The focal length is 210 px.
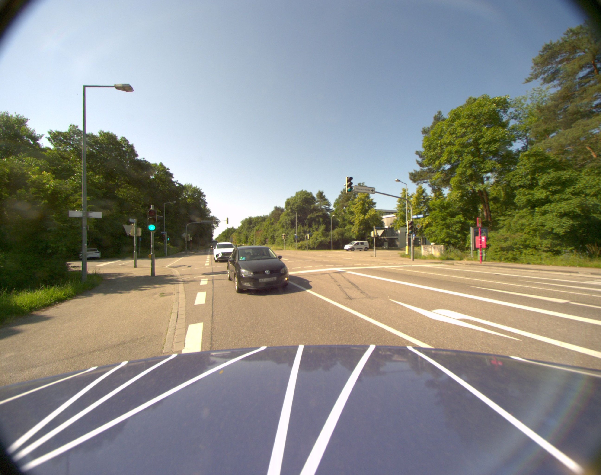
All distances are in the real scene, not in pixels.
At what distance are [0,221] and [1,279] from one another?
86.4 inches

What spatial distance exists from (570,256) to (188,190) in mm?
56802

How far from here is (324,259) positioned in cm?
1916

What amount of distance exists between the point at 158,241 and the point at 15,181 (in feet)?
124

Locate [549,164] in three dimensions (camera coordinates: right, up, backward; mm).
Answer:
(17302, 5228, -14715)

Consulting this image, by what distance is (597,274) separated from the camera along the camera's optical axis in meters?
9.58

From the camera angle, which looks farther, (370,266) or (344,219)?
(344,219)

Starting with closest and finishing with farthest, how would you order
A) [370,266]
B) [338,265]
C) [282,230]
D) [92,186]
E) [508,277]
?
1. [508,277]
2. [370,266]
3. [338,265]
4. [92,186]
5. [282,230]

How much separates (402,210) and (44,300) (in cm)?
5264

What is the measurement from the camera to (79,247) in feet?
28.9

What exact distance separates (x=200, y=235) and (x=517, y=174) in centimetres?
7727

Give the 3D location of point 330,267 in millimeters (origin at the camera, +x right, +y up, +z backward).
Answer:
(1731, -1676, -12814)

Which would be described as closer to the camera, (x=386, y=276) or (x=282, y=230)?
(x=386, y=276)

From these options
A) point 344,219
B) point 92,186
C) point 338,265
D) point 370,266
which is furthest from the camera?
point 344,219

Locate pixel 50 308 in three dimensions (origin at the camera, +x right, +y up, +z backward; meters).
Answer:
(-6.96, -1.90, -5.84)

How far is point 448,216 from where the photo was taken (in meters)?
21.8

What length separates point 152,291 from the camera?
7.90 meters

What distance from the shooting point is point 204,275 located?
11.5m

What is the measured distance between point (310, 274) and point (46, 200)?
1239 cm

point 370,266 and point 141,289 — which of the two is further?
point 370,266

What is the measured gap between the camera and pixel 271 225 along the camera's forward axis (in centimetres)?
6958

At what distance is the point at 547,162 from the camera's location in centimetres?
1395

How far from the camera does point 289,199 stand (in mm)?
58970
